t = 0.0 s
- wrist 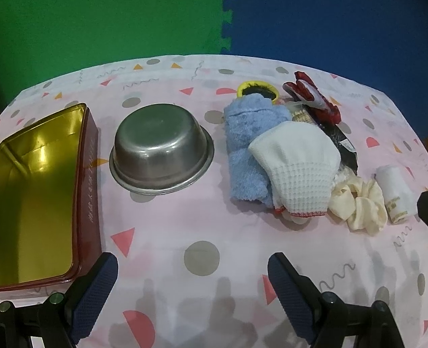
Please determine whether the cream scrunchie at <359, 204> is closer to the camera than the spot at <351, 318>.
no
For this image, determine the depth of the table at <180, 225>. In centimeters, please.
19.1 cm
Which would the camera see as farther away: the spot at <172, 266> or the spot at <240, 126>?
the spot at <240, 126>
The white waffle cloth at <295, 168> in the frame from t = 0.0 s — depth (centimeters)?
16.8 cm
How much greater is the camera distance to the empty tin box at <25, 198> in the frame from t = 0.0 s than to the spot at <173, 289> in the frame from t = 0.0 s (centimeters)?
4.0 cm
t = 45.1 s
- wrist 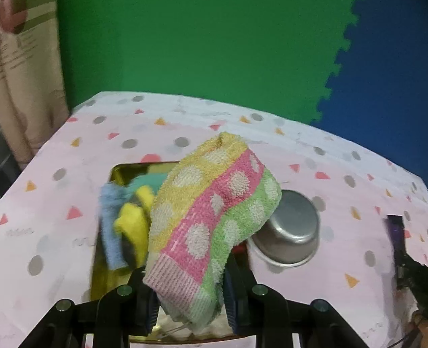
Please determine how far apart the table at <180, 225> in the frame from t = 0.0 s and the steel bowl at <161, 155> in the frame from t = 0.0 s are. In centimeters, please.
7.1 cm
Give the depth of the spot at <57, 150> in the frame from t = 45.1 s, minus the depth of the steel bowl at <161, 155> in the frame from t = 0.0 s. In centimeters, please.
15.5 cm
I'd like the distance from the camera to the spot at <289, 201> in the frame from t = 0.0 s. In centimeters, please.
17.2 cm
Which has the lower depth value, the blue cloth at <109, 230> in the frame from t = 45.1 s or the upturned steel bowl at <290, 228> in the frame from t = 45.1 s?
the blue cloth
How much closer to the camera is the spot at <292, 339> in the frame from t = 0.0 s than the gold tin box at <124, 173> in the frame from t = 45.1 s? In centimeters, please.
16.2 cm
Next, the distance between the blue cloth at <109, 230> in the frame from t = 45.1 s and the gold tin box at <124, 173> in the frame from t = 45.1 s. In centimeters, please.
9.8 cm
